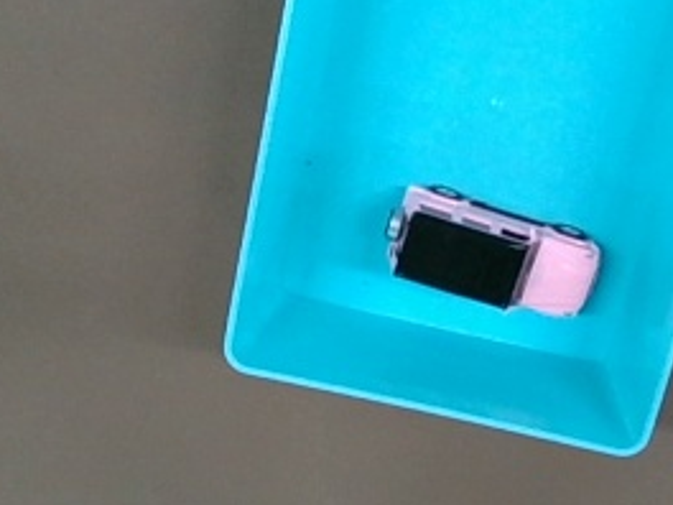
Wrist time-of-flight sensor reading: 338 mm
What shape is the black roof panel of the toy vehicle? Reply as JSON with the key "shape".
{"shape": "rectangle"}

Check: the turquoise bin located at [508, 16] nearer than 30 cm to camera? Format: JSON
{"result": false}

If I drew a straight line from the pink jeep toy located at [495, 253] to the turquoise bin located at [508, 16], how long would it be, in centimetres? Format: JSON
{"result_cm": 13.9}

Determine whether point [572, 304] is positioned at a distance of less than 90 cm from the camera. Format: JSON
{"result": true}

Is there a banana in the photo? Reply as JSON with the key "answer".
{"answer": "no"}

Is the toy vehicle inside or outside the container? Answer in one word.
Inside

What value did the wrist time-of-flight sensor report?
The wrist time-of-flight sensor reported 338 mm.

